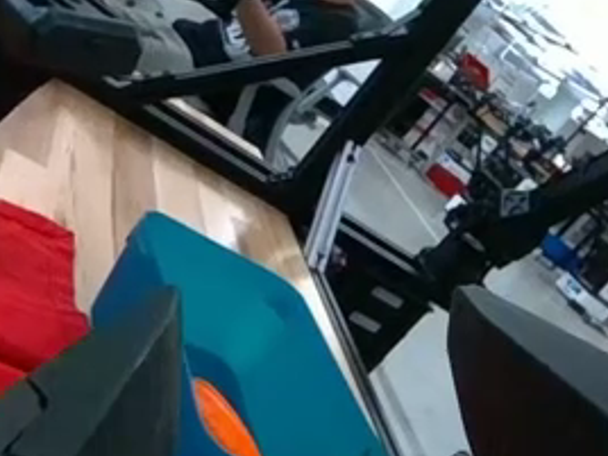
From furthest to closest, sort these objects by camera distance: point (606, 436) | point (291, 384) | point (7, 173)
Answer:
point (7, 173), point (291, 384), point (606, 436)

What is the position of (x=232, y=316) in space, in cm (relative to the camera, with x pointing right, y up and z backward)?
(-4.7, -5.8, -48.3)

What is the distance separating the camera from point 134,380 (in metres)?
0.077

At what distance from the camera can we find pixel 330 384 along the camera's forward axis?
1.401ft

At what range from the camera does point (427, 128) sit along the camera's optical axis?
4.321 metres

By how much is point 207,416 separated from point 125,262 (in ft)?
0.336

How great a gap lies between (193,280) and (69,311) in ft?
0.274

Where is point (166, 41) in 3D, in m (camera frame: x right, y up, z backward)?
(-0.415, 0.560, -2.175)

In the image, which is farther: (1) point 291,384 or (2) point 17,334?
(1) point 291,384

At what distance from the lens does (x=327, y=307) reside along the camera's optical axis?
70.2cm

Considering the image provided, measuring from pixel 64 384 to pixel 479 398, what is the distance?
0.053m

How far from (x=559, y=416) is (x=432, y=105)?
4344 millimetres

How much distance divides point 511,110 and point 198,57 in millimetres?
2588

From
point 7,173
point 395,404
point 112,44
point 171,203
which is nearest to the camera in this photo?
point 112,44

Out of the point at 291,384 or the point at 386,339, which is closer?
the point at 291,384

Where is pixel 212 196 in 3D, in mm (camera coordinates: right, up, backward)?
(-93, 32, -737)

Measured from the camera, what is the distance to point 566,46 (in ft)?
13.776

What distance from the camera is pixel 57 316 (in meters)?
0.391

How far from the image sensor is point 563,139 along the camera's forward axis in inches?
168.76

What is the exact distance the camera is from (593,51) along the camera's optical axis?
4.186m

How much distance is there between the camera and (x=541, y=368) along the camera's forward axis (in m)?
0.082

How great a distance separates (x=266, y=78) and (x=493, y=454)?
2.269 feet

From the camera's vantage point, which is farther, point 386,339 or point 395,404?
point 395,404
